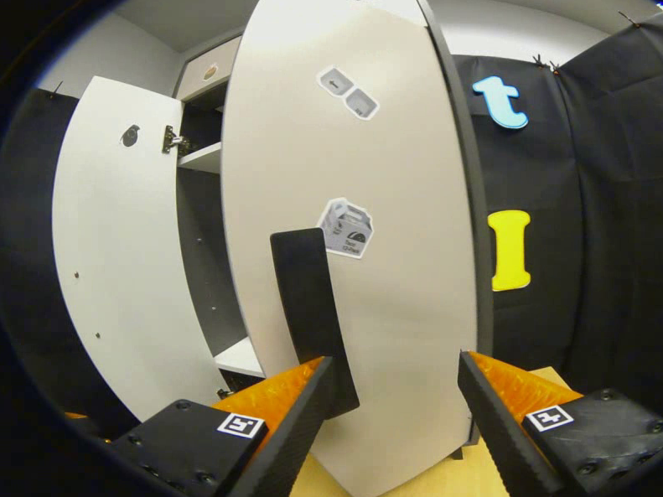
A string stretched from the spot at pixel x=562, y=278 to the spot at pixel x=551, y=394 would measure 108.2 cm.
The distance separating the spot at pixel x=214, y=304 and the spot at pixel x=278, y=380 is roughly 47.1 cm.
The distance from the camera to the spot at pixel x=599, y=154 exceeds that to the spot at pixel x=551, y=394 by 49.4 cm.
A straight line from the spot at pixel x=174, y=225 to the spot at pixel x=599, y=154 would be 131.9 cm long.
Looking at the spot at pixel x=213, y=155 and the spot at pixel x=214, y=304, what sits nearer the lens is the spot at pixel x=213, y=155.
Relative to the camera, the spot at pixel x=562, y=278 sits at a depth of 77.0 cm.
As far as I can tell, the spot at pixel x=174, y=225 is 43.8 cm from the camera.
